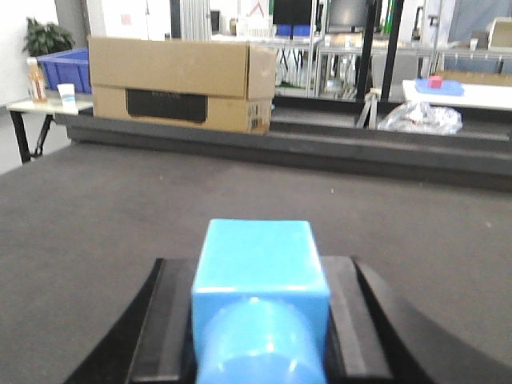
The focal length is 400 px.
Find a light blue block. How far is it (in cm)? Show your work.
Position in the image: (260, 288)
Endpoints: (192, 301), (328, 301)
Apparent size = 328 - 192 = 136 px
Physical size ~ 2.9 cm
Depth = focal length * physical size / apparent size = 400 * 2.9 / 136 = 8.5 cm
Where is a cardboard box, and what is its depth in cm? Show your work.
Position in the image: (198, 84)
Endpoints: (91, 79), (273, 89)
Apparent size = sqrt((273 - 91)**2 + (89 - 79)**2) = 182 px
Physical size ~ 49.9 cm
Depth = focal length * physical size / apparent size = 400 * 49.9 / 182 = 109.7 cm
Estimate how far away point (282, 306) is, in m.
0.083
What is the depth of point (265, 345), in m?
0.073
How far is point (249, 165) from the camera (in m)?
0.999
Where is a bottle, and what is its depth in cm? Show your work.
Position in the image: (36, 78)
Endpoints: (33, 58), (39, 101)
Apparent size = sqrt((39 - 33)**2 + (101 - 58)**2) = 43 px
Physical size ~ 18.5 cm
Depth = focal length * physical size / apparent size = 400 * 18.5 / 43 = 172.1 cm
